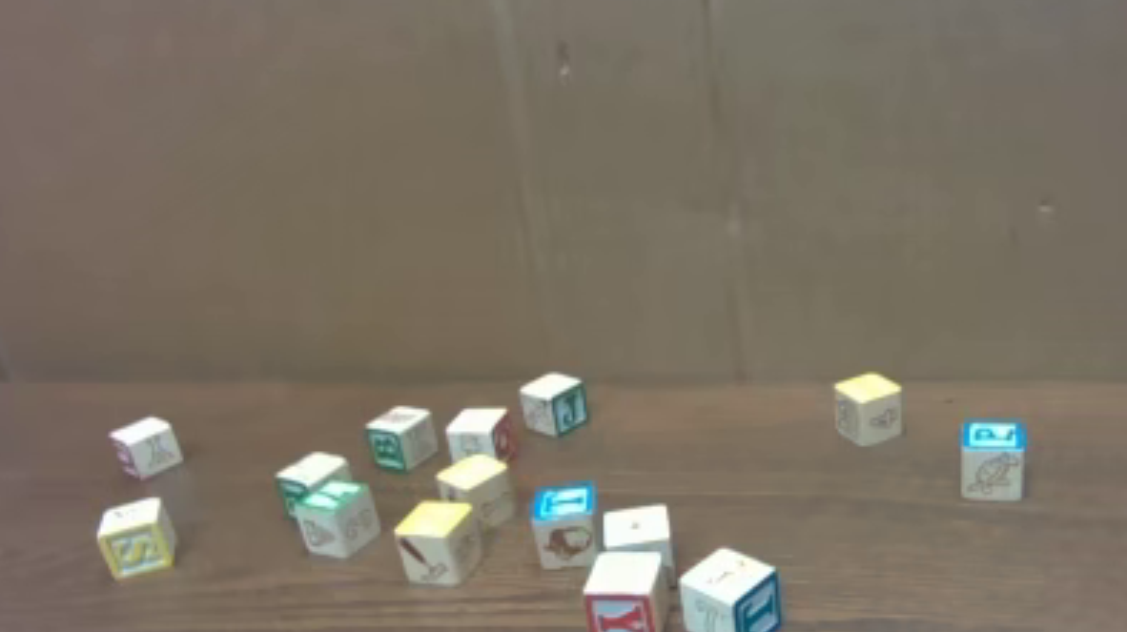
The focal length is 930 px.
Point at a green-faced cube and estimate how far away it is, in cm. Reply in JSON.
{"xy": [553, 398], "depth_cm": 59.7}
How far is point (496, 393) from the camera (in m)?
0.703
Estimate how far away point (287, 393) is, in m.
0.752
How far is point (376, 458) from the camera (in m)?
0.594
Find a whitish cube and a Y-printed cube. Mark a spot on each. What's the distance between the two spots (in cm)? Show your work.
Whitish cube: at (135, 533), depth ≈ 50.4 cm
Y-printed cube: at (730, 584), depth ≈ 38.5 cm
Gap across the image ≈ 31.7 cm
Depth gap = 50.4 - 38.5 = 11.9 cm
Distance = √(gap across the image² + depth gap²) = √(31.7² + 11.9²) = 33.9 cm
